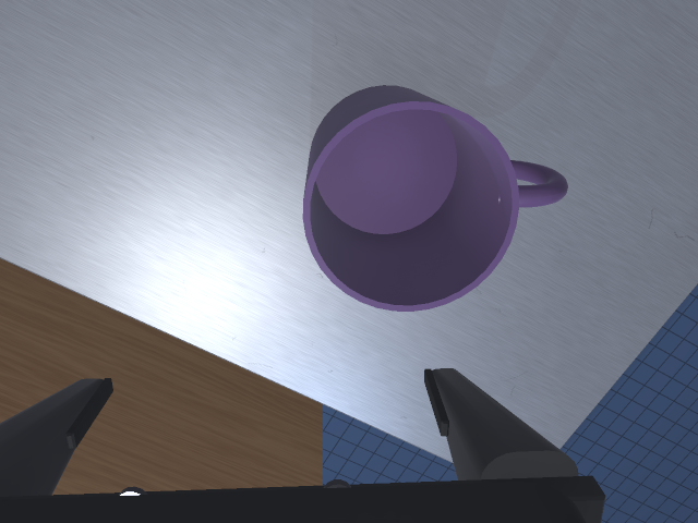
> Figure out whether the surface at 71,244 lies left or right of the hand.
Left.
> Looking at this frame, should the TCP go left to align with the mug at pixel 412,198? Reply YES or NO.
NO.
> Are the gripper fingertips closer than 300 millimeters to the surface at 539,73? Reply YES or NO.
YES.
